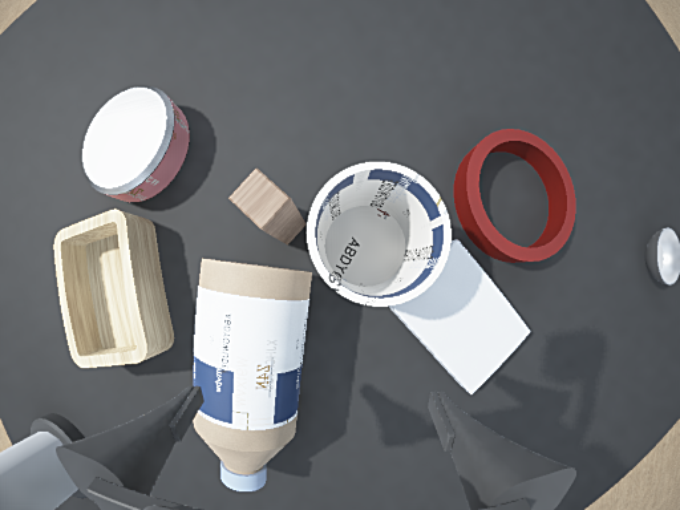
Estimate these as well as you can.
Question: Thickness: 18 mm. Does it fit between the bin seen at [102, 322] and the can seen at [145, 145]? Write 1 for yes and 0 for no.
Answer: 0

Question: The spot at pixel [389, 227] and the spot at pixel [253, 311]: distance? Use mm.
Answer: 107

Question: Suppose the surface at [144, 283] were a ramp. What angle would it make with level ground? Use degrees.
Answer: 90

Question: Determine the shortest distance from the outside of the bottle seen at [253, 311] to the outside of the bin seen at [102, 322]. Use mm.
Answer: 34

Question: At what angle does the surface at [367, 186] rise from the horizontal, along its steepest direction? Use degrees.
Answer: 89

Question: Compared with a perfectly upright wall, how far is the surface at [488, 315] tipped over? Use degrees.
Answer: 90

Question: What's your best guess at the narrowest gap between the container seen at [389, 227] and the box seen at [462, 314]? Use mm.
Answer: 4

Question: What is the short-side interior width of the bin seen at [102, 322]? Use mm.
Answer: 59

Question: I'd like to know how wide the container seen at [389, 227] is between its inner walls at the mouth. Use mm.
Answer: 57

